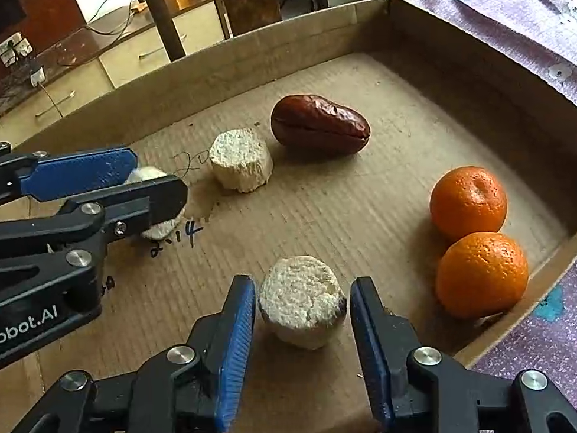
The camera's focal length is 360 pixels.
The estimated width of the round pale chunk is 1 inch.
Relative to the camera, the round pale chunk sits at a depth of 4 inches.
